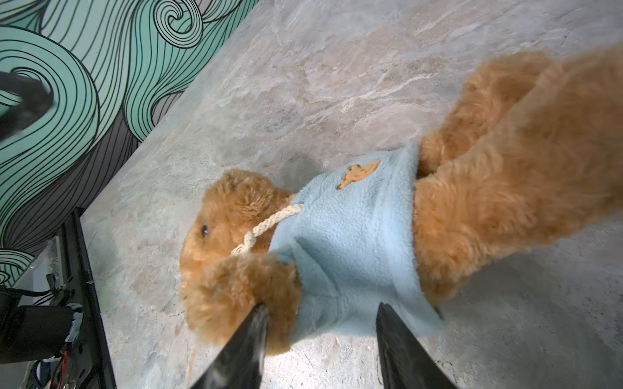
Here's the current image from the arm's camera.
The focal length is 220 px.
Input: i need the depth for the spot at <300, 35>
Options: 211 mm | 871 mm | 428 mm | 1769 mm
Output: 428 mm
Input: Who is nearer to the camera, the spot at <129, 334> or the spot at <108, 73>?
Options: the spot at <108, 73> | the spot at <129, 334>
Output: the spot at <129, 334>
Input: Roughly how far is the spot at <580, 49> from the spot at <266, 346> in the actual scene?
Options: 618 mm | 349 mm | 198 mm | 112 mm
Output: 349 mm
